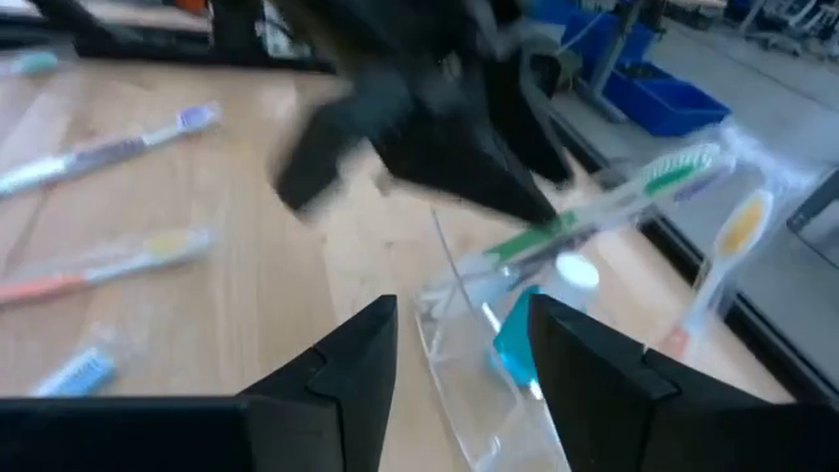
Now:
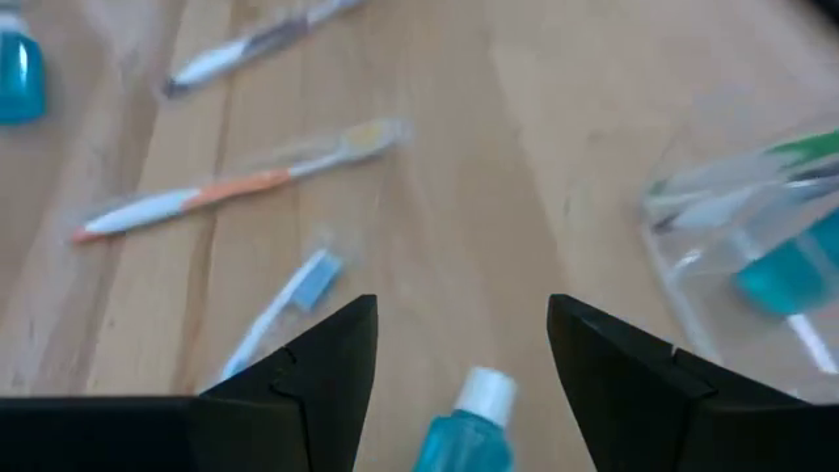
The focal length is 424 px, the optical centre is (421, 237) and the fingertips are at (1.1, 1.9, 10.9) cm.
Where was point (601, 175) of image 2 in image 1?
[384, 277]
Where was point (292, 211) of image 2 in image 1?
[78, 315]
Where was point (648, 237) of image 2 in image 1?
[419, 327]
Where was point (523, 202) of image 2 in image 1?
[314, 302]
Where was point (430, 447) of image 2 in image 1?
out of view
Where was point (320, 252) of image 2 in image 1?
[89, 353]
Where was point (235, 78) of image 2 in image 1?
[54, 188]
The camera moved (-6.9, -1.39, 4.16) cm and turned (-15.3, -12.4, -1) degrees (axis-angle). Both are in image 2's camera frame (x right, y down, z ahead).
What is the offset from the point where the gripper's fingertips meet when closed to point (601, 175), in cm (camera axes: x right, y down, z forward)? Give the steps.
In image 1: (384, 277)
Lens distortion: small
Corrected for the turn = (384, 277) rotated by (15.3, 12.4, 1) degrees = (477, 163)
Disparity in x = 477 - 601 = -124 px
Pixels from centre = 477 - 421 = 56 px
Depth = (focal length * move right - pixels from centre * move ahead) / disparity = (424 * (-6.9) - 56 * 4.16) / (-124) = (-2925.6 - 232.96) / (-124) = -3158.56 / (-124) = 25.5 cm
Right of the camera = (x - centre x) * depth / focal length = (601 - 421) * 25.5 / 424 = 10.8 cm
Down from the camera = (y - centre y) * depth / focal length = (175 - 237) * 25.5 / 424 = -3.7 cm
From the fingertips = (right, down, depth) - fingertips = (10.8, -3.7, 25.5) - (1.1, 1.9, 10.9) = (9.7, -5.6, 14.6) cm
Would the fingertips close on that exact spot? no
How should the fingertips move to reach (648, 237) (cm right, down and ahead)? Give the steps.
In image 1: (419, 327)
Lens distortion: small
Corrected for the turn = (419, 327) rotated by (15.3, 12.4, 1) degrees = (511, 213)
Disparity in x = 511 - 648 = -137 px
Pixels from centre = 511 - 421 = 90 px
Depth = (focal length * move right - pixels from centre * move ahead) / disparity = (424 * (-6.9) - 90 * 4.16) / (-137) = (-2925.6 - 374.4) / (-137) = -3300 / (-137) = 24.1 cm
Right of the camera = (x - centre x) * depth / focal length = (648 - 421) * 24.1 / 424 = 12.9 cm
Down from the camera = (y - centre y) * depth / focal length = (237 - 237) * 24.1 / 424 = 0.0 cm
From the fingertips = (right, down, depth) - fingertips = (12.9, 0.0, 24.1) - (1.1, 1.9, 10.9) = (11.8, -1.9, 13.2) cm
Would the fingertips close on that exact spot? no
